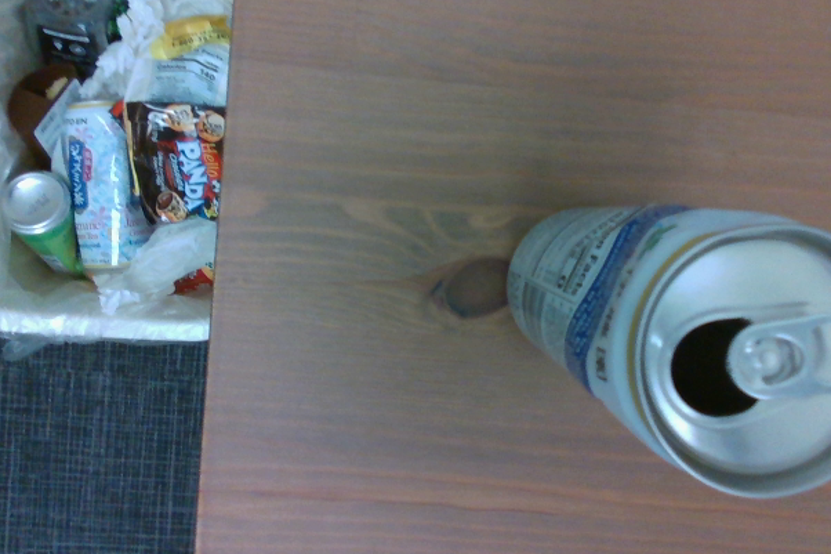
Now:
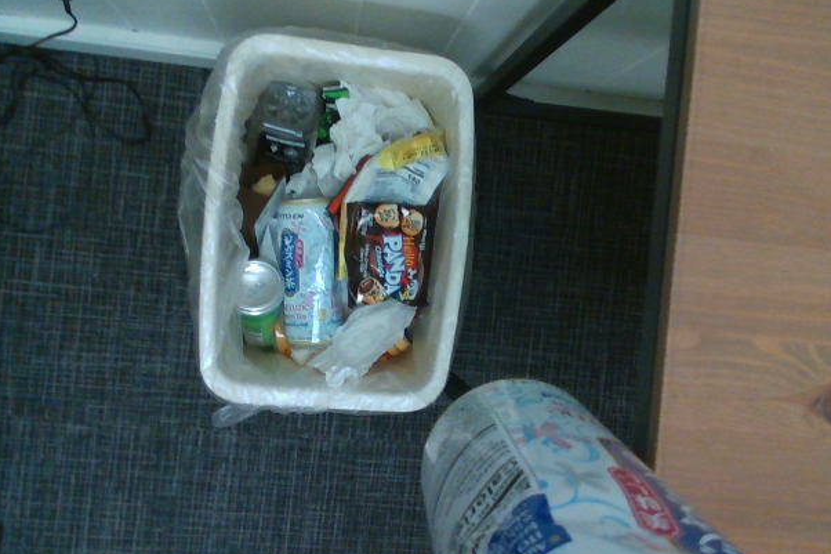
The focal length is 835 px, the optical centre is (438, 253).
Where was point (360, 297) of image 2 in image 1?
[161, 214]
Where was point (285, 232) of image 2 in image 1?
[71, 141]
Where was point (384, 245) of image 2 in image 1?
[179, 152]
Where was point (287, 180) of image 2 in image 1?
[81, 82]
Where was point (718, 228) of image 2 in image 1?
[288, 51]
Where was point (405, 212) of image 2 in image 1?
[200, 113]
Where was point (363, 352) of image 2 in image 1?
[161, 276]
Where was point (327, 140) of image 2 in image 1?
[119, 33]
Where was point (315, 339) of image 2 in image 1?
[113, 262]
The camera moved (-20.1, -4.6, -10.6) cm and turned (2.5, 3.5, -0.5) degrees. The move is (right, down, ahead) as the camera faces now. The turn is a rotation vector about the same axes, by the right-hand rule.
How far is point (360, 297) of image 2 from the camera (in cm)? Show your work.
Match in image 1: (161, 214)
Lens distortion: small
With the camera's turn undone = (161, 214) rotated by (-2.5, -3.5, 0.5) degrees = (104, 247)
Disparity in x = 104 − 360 = -256 px
Pixels from centre = 104 − 438 = -334 px
Depth = (focal length × move right − pixels from centre × move ahead) / disparity = (835 × (-20.1) − (-334) × (-10.6)) / (-256) = (-16783.5 − 3540.4) / (-256) = -20323.9 / (-256) = 79.4 cm
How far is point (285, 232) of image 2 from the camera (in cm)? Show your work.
Match in image 1: (71, 141)
Lens distortion: small
With the camera's turn undone = (71, 141) rotated by (-2.5, -3.5, 0.5) degrees = (11, 172)
Disparity in x = 11 − 285 = -274 px
Pixels from centre = 11 − 438 = -427 px
Depth = (focal length × move right − pixels from centre × move ahead) / disparity = (835 × (-20.1) − (-427) × (-10.6)) / (-274) = (-16783.5 − 4526.2) / (-274) = -21309.7 / (-274) = 77.8 cm
